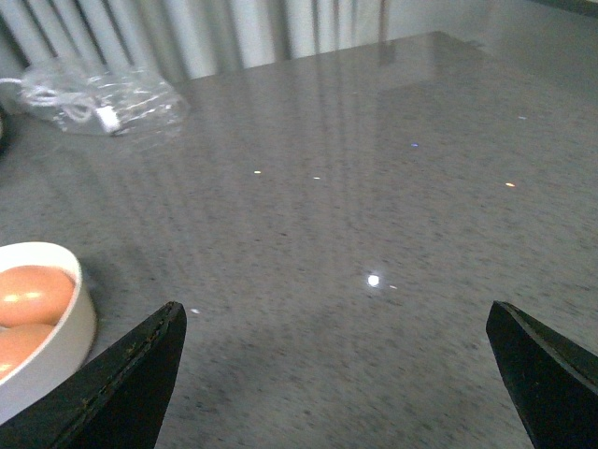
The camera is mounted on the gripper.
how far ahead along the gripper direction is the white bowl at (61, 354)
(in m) Approximately 0.063 metres
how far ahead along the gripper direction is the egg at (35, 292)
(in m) Approximately 0.105 metres
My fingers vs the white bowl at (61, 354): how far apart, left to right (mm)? Left 138 millimetres
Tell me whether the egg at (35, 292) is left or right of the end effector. Left
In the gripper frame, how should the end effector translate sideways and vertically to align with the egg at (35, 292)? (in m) Left 0.174 metres; down 0.081 metres
